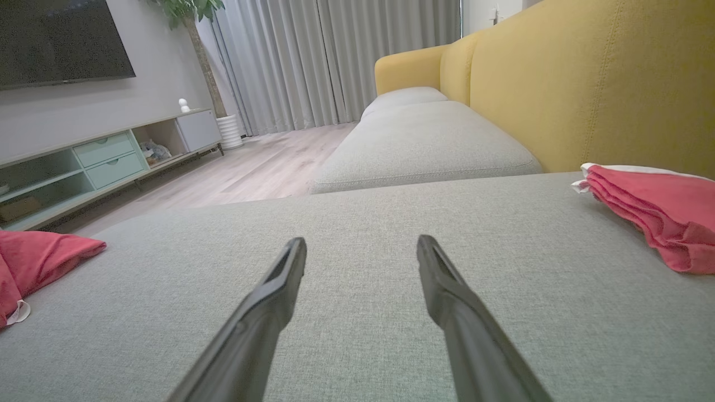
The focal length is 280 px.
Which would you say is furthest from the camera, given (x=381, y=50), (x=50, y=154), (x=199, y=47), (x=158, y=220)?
(x=381, y=50)

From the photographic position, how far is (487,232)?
0.974ft

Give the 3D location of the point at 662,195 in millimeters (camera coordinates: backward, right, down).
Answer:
(-237, 275, -26)

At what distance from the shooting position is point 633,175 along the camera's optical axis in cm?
28.2

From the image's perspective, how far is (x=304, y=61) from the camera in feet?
10.989

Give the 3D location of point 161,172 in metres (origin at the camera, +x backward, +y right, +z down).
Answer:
(-2.712, -1.963, -0.514)

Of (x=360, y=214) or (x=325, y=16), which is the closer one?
(x=360, y=214)

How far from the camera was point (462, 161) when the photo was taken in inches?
24.65

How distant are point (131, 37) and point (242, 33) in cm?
132.4

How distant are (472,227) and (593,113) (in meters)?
0.415

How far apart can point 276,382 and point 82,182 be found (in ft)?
7.740

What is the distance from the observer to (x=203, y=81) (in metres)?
3.142

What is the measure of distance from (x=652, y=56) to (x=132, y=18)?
3.507m

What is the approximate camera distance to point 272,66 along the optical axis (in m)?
3.426

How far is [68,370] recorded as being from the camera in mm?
230

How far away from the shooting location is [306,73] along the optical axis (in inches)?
134.29

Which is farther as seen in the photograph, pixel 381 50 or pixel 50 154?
pixel 381 50

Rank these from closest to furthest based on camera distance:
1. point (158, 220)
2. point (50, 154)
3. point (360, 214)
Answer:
point (360, 214), point (158, 220), point (50, 154)

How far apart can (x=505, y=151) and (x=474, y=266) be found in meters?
0.500

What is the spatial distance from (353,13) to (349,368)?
3765 millimetres

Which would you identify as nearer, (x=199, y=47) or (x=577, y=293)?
(x=577, y=293)

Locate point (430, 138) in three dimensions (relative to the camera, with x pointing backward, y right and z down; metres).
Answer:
(-0.769, 0.202, -0.239)

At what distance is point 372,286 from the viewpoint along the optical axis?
251 millimetres
